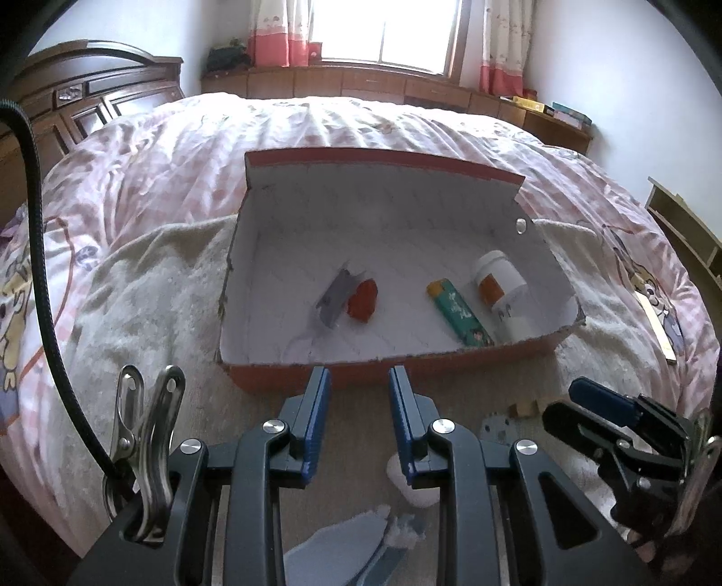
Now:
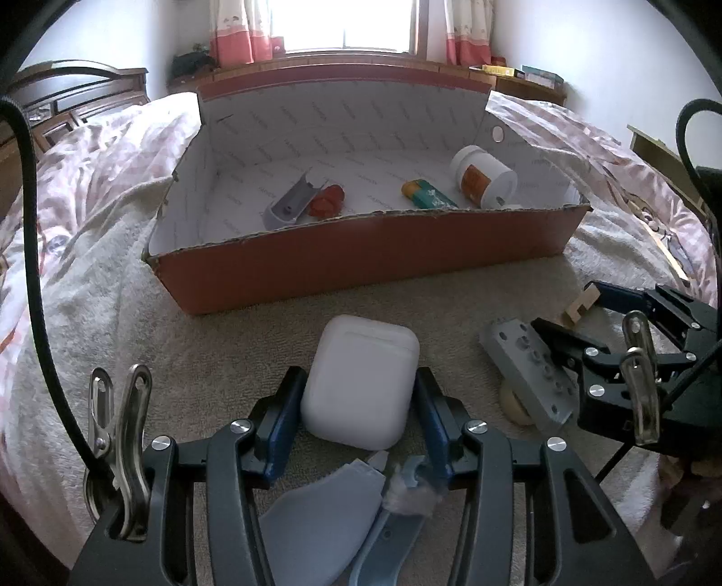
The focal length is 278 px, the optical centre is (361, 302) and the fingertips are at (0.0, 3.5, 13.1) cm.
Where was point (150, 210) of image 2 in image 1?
[190, 258]
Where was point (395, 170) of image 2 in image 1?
[423, 259]
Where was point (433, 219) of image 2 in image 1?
[449, 358]
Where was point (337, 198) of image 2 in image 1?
[372, 297]
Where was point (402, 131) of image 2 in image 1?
[435, 216]
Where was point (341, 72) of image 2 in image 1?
[387, 157]
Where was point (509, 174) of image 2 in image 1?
[521, 287]
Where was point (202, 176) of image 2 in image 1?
[247, 248]
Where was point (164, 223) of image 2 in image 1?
[228, 322]
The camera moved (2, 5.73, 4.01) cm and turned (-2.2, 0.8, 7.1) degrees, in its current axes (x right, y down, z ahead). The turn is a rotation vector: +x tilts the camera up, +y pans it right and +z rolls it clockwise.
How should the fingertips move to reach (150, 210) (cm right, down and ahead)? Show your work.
In image 1: (190, 258)
Lens distortion: too large to triangulate
Depth ≈ 19.7 cm
Right of the camera ≈ -20.1 cm
Down from the camera ≈ -8.8 cm
From the fingertips = (right, down, depth) − fingertips = (-20.1, -8.8, 19.7) − (0.0, 3.5, 13.1) = (-20.1, -12.3, 6.6) cm
Between the fingers? no
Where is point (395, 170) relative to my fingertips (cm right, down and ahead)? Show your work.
In image 1: (423, 259)
Lens distortion: too large to triangulate
Depth ≈ 22.5 cm
Right of the camera ≈ 3.0 cm
Down from the camera ≈ -11.8 cm
From the fingertips = (right, down, depth) − fingertips = (3.0, -11.8, 22.5) − (0.0, 3.5, 13.1) = (3.0, -15.3, 9.4) cm
Between the fingers? no
